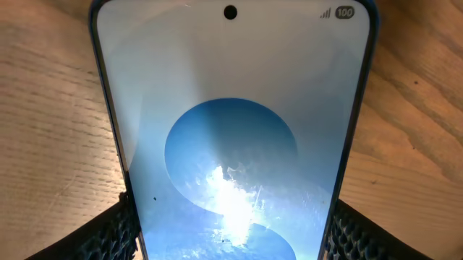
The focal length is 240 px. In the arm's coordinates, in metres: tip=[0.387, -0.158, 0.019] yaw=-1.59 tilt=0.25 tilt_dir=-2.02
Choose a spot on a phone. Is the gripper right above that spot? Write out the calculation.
Phone: at (234, 74)
Going straight down, the gripper lands at: (231, 213)
Offset right in the picture ≈ 0.001 m
Offset up in the picture ≈ 0.057 m
Picture right, in the arm's axes = (cos(yaw), sin(yaw)) = (cos(-1.59), sin(-1.59)) = (-0.019, -1.000)
Picture up, in the arm's axes = (-sin(yaw), cos(yaw)) = (1.000, -0.019)
Move = offset right × picture right + offset up × picture up = 0.001 × (-0.019, -1.000) + 0.057 × (1.000, -0.019) = (0.057, -0.002) m
New position = tip + move = (0.387, -0.158) + (0.057, -0.002) = (0.444, -0.160) m
Distance to move = √(0.057² + (-0.002)²) = 0.057 m
Lined up (within 0.02 m)? 0.057 ≥ 0.02, so no
